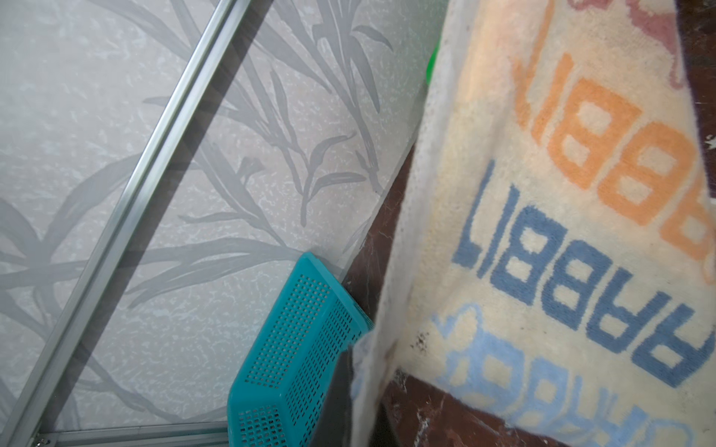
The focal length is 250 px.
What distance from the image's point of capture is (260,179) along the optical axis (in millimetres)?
458

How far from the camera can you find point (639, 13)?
120 millimetres

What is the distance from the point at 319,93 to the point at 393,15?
8.55 inches

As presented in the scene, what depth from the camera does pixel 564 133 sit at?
118 millimetres

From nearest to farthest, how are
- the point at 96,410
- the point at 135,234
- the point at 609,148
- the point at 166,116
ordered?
the point at 609,148
the point at 166,116
the point at 135,234
the point at 96,410

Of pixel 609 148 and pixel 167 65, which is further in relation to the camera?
pixel 167 65

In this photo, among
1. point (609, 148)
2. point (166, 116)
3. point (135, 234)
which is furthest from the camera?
point (135, 234)

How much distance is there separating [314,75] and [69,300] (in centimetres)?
48.1

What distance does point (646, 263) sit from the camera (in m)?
0.142

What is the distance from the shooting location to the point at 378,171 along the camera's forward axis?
1.916ft

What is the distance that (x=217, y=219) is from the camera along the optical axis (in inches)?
17.30

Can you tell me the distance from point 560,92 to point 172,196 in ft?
1.564

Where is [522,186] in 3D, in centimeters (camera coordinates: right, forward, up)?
(7.5, 11.4, 1.5)

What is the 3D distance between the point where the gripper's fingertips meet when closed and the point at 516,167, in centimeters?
10.4

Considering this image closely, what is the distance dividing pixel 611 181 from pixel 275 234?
47.4 cm

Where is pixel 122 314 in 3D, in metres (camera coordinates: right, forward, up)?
(-0.376, 0.403, -0.139)

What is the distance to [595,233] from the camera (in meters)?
0.134

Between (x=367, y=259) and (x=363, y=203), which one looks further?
(x=363, y=203)

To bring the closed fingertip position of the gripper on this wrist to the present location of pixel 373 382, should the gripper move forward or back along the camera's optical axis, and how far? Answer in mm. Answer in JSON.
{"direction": "back", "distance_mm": 25}

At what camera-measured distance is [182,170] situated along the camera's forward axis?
0.393 m

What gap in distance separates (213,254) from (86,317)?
17.0 centimetres

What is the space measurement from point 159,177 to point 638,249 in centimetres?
48.5

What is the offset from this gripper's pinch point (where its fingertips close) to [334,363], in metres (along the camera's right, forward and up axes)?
(-0.042, 0.390, -0.204)

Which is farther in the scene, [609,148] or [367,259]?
[367,259]

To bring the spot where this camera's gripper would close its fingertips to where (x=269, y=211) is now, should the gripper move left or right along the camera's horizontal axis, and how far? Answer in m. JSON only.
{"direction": "left", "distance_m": 0.167}

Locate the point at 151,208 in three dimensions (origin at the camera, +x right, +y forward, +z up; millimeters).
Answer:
(-316, 387, 21)

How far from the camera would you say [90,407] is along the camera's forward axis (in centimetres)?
41.3
